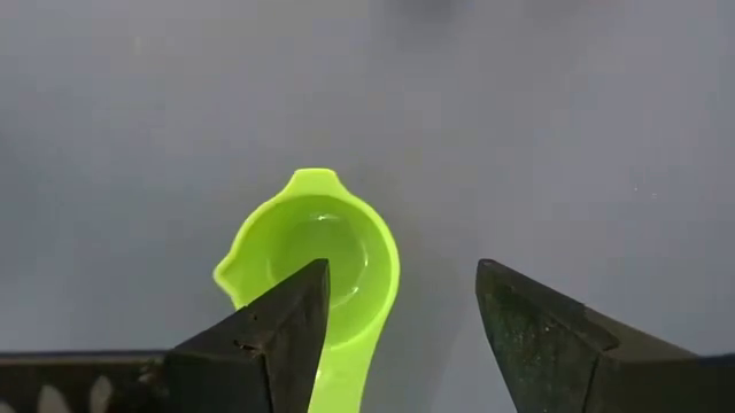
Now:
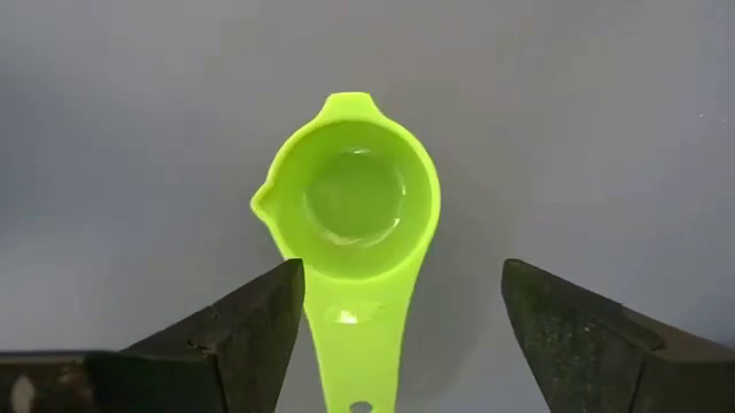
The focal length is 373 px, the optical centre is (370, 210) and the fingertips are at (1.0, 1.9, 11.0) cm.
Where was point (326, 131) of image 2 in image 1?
[290, 203]
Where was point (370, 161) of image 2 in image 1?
[333, 226]
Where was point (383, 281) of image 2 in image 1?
[342, 350]
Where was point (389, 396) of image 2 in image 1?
out of view
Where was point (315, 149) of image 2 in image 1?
[279, 219]
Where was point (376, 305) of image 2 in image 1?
[337, 374]
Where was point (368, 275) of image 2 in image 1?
[330, 344]
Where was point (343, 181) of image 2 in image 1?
[307, 246]
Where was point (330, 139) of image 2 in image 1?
[294, 209]
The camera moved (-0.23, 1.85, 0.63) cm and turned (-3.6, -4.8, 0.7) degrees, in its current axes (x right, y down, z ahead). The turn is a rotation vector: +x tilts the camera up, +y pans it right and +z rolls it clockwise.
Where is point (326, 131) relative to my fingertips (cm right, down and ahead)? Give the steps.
In image 1: (290, 203)
Lens distortion: small
With the camera's turn undone = (290, 203) rotated by (3.6, 4.8, -0.7) degrees = (322, 181)
Disparity in y = 181 - 131 = 50 px
Pixels from centre = 181 - 210 = -29 px
Depth = (focal length × move down - pixels from centre × move ahead) / disparity = (373 × 1.85 - (-29) × 0.63) / 50 = (690.05 - (-18.27)) / 50 = 708.32 / 50 = 14.2 cm
Right of the camera = (x - centre x) × depth / focal length = (326 - 370) × 14.2 / 373 = -1.7 cm
Down from the camera = (y - centre y) × depth / focal length = (131 - 210) × 14.2 / 373 = -3.0 cm
Offset = (right, down, depth) - fingertips = (-1.7, -3.0, 14.2) - (1.0, 1.9, 11.0) = (-2.7, -4.9, 3.2) cm
Is that point where the fingertips would close? no
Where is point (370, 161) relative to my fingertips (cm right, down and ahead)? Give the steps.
In image 1: (333, 226)
Lens distortion: small
With the camera's turn undone = (333, 226) rotated by (3.6, 4.8, -0.7) degrees = (364, 203)
Disparity in y = 203 - 161 = 42 px
Pixels from centre = 203 - 210 = -7 px
Depth = (focal length × move down - pixels from centre × move ahead) / disparity = (373 × 1.85 - (-7) × 0.63) / 42 = (690.05 - (-4.41)) / 42 = 694.46 / 42 = 16.5 cm
Right of the camera = (x - centre x) × depth / focal length = (370 - 370) × 16.5 / 373 = 0.0 cm
Down from the camera = (y - centre y) × depth / focal length = (161 - 210) × 16.5 / 373 = -2.2 cm
Offset = (right, down, depth) - fingertips = (0.0, -2.2, 16.5) - (1.0, 1.9, 11.0) = (-1.0, -4.1, 5.5) cm
Is that point where the fingertips would close? no
